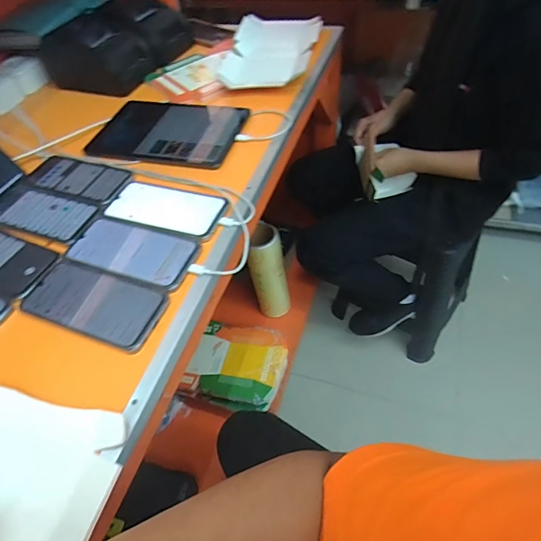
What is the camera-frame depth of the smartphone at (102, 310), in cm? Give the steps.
Opposite edges: (40, 283), (153, 325)
True size across the view ≈ 14.2 cm
Size in the image = √((153 − 40)² + (325 − 283)²) = 121 px
Focal length ≈ 400 px
Depth = focal length × true size / size in the image = 400 × 14.2 / 121 = 46.9 cm
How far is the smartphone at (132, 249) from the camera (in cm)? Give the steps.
Opposite edges: (81, 236), (188, 265)
True size across the view ≈ 14.3 cm
Size in the image = √((188 − 81)² + (265 − 236)²) = 111 px
Depth = focal length × true size / size in the image = 400 × 14.3 / 111 = 51.5 cm
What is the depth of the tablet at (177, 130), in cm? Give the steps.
Opposite edges: (85, 153), (249, 113)
True size across the view ≈ 29.2 cm
Size in the image = √((249 − 85)² + (153 − 113)²) = 169 px
Depth = focal length × true size / size in the image = 400 × 29.2 / 169 = 69.1 cm
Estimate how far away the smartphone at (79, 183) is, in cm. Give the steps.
Opposite edges: (35, 169), (120, 189)
True size across the view ≈ 13.8 cm
Size in the image = √((120 − 35)² + (189 − 169)²) = 87 px
Depth = focal length × true size / size in the image = 400 × 13.8 / 87 = 63.4 cm
